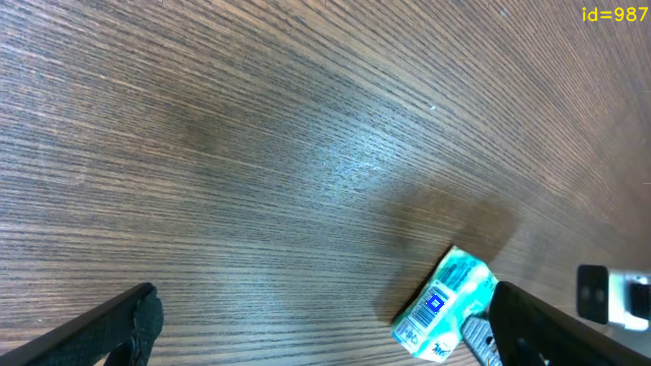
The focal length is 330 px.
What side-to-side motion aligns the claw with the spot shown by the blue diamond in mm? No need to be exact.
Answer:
71 mm to the right, more or less.
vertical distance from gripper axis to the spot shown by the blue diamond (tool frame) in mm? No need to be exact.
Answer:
That's 89 mm down, gripper frame.
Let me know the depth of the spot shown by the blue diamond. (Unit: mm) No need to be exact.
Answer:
Roughly 209 mm.
